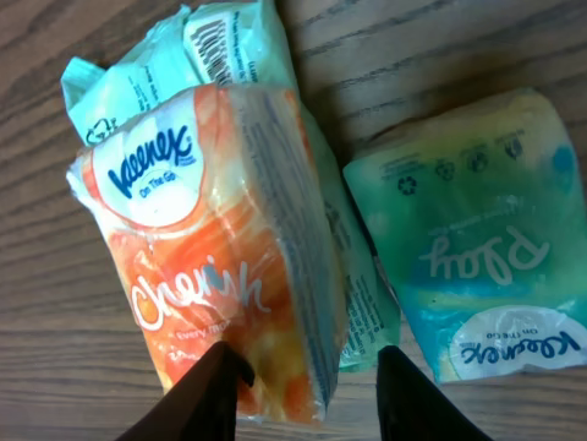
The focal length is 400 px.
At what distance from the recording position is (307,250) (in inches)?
3.39

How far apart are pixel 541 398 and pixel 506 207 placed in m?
0.093

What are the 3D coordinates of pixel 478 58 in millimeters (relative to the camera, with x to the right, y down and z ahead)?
(51, -45, 106)

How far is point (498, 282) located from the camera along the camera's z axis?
97 millimetres

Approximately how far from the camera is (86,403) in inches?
8.64

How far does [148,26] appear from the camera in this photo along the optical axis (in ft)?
0.430

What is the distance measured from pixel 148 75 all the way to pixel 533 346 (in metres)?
0.132

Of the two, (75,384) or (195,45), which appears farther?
(75,384)

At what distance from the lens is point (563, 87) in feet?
0.336

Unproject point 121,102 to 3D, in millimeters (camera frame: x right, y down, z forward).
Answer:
(-52, -36, 122)

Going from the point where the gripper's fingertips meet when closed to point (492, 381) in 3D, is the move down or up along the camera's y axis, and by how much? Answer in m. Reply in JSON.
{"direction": "down", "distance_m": 0.025}

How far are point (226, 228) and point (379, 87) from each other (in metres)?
0.067

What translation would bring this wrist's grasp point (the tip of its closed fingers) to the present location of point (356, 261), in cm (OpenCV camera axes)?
(1.2, -2.3, 1.5)

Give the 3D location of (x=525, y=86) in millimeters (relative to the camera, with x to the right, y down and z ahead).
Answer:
(64, -37, 105)

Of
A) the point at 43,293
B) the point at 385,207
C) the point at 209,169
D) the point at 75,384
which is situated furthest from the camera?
the point at 75,384

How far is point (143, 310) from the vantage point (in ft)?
0.318

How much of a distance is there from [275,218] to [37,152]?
0.435 feet

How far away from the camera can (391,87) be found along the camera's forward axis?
116 millimetres

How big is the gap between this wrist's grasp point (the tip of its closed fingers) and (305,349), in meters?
0.014

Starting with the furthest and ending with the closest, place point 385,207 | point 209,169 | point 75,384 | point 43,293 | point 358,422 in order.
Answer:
1. point 75,384
2. point 43,293
3. point 358,422
4. point 385,207
5. point 209,169

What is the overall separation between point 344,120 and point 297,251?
0.058 metres

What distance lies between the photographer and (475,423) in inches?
5.96

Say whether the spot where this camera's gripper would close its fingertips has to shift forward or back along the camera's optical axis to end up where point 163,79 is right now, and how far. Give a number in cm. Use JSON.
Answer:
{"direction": "forward", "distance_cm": 2.1}

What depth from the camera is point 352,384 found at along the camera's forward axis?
16.2 cm

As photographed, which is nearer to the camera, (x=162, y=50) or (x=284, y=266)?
(x=284, y=266)

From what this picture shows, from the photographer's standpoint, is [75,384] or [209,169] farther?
[75,384]
